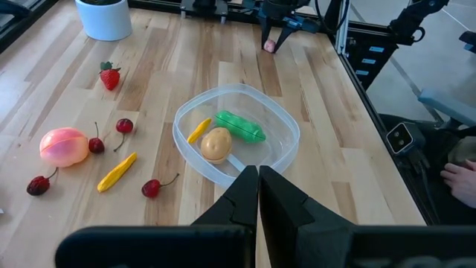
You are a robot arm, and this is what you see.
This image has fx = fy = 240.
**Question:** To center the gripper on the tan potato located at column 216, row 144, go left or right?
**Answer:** Left

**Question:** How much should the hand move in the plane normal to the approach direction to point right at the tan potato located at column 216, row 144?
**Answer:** Left: 44 mm, down: 74 mm

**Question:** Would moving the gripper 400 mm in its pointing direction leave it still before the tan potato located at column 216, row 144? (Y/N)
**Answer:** N

